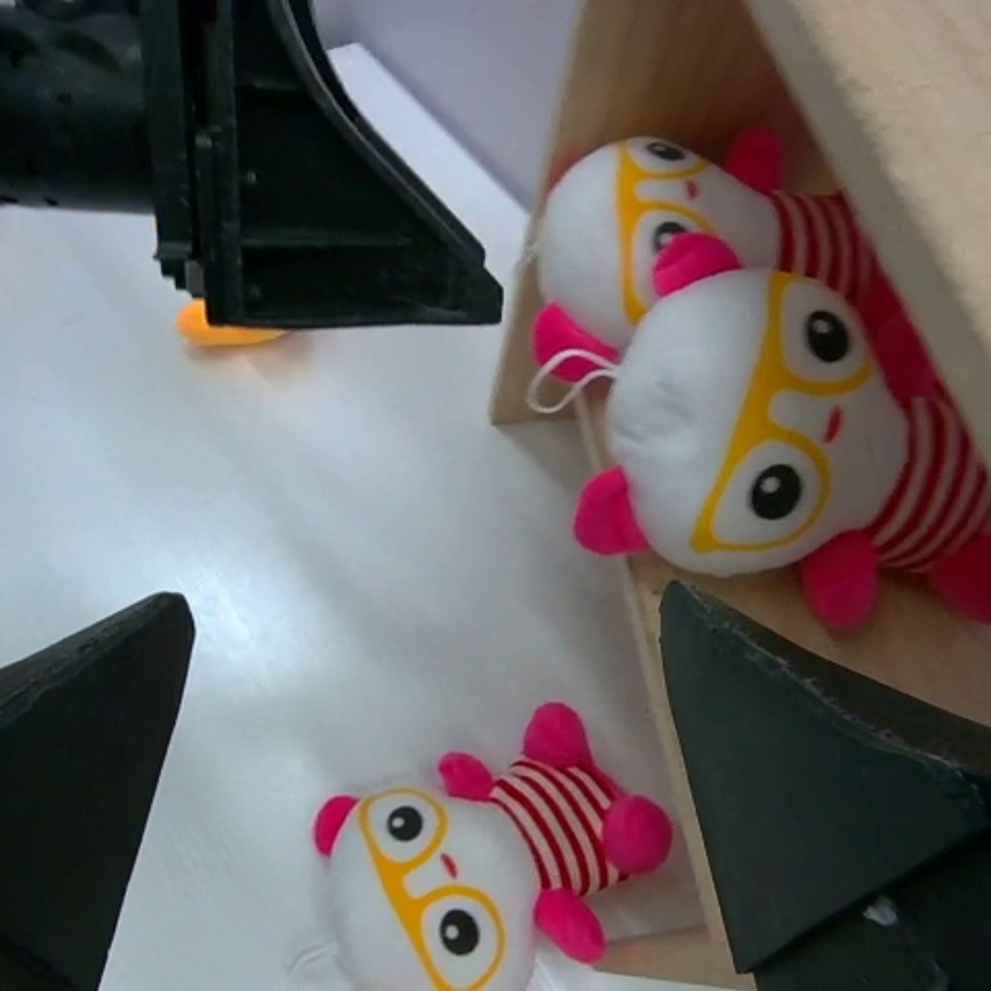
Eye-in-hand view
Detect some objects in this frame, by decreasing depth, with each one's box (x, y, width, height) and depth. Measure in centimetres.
1. white panda plush toy: [314, 702, 359, 289], 41.4 cm
2. white panda plush toy: [535, 130, 345, 219], 36.8 cm

